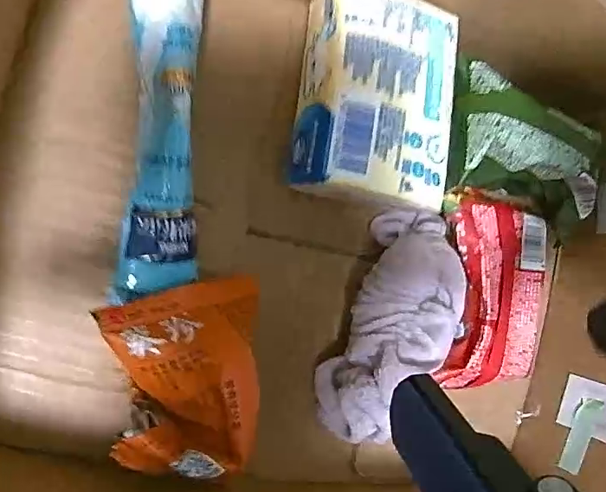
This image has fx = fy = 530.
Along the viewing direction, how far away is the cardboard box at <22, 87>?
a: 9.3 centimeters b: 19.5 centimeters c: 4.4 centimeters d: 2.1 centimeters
b

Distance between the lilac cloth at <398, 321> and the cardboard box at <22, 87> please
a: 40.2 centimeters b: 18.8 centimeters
b

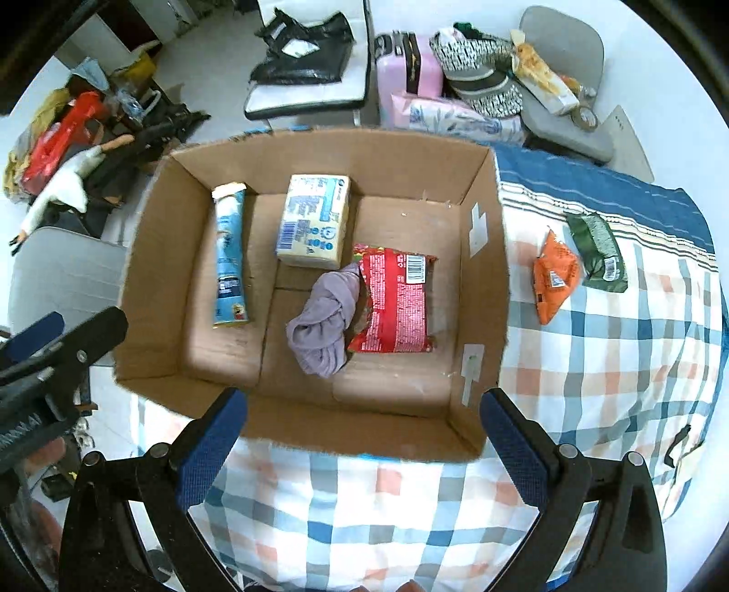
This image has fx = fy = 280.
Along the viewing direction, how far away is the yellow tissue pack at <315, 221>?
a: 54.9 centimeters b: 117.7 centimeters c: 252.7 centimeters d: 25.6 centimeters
d

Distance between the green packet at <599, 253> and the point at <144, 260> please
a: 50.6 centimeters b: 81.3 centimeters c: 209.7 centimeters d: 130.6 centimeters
a

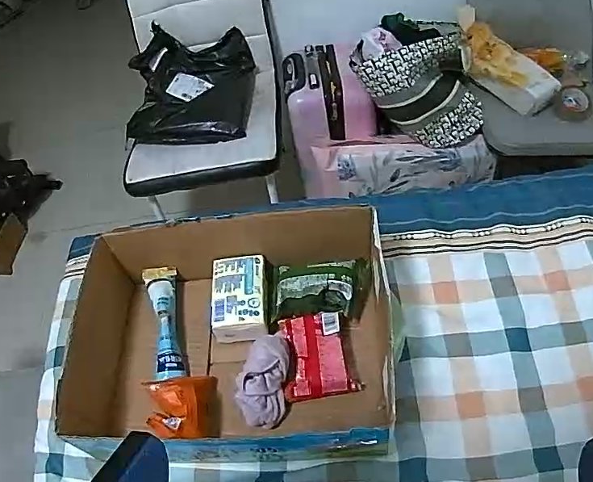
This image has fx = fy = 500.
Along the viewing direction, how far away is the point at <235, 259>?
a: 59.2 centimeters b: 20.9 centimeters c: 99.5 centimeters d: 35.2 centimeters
a

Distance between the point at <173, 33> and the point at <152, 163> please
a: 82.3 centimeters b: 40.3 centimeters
b

